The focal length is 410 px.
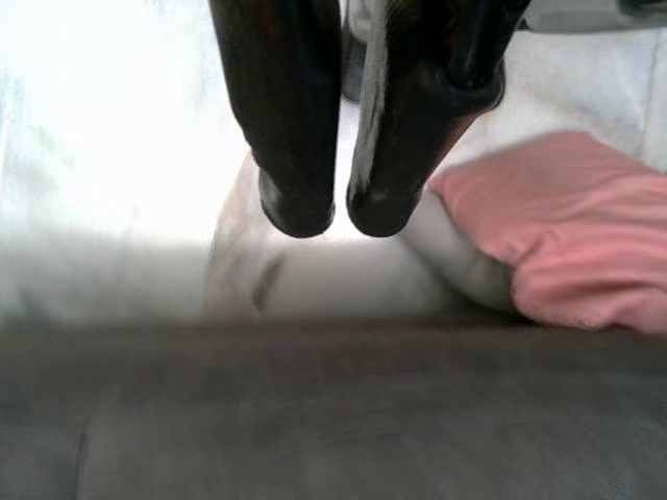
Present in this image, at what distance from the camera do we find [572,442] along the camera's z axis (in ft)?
0.955

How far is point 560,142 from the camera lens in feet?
1.979

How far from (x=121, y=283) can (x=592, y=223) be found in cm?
68.1

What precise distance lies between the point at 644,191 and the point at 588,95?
233 mm

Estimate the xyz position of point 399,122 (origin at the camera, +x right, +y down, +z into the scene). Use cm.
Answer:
(1.0, -1.9, 6.3)

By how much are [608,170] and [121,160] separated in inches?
26.98

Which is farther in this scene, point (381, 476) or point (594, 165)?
point (594, 165)

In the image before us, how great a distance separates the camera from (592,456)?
0.938 feet

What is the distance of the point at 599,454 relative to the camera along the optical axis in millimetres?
287

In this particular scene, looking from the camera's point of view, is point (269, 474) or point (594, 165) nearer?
point (269, 474)

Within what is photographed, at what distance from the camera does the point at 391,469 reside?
282 mm

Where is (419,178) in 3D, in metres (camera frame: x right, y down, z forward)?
(0.015, -0.012, 0.073)

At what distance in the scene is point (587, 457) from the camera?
0.937 ft

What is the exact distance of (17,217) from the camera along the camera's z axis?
64.0 centimetres

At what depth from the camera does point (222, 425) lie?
30.4 centimetres

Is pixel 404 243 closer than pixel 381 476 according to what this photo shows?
No

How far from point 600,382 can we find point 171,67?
0.651 meters

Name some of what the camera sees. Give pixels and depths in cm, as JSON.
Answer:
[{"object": "pink pillow", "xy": [562, 224], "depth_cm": 47.1}]
